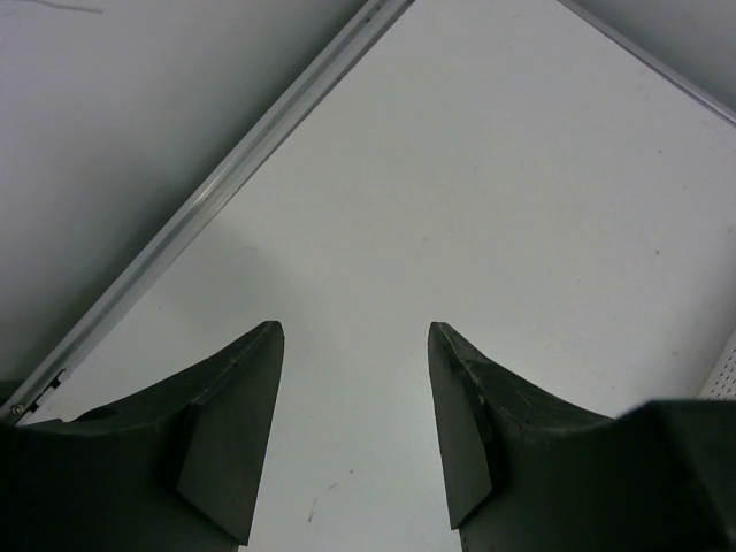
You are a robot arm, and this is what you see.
From the camera's point of view, is point (342, 73) more than 0.2 m away? (Y/N)
Y
From the camera's point of view, is point (32, 522) more than 0.09 m away? (Y/N)
N
From the camera's point of view, is point (28, 165) more than 0.6 m away? (Y/N)
N
From the camera's point of view, is point (389, 70) more than 0.99 m away? (Y/N)
N
From the camera's point of view, is point (629, 319) more than 1 m away? (Y/N)
N
From the camera's point of view, is point (536, 17) more than 1 m away? (Y/N)
N
Checking: how far is point (475, 142) from my camera right now? Roughly is fine.
0.47 m
How far apart, point to point, are point (32, 522) and point (389, 70)? Roughly is fine.
0.51 m
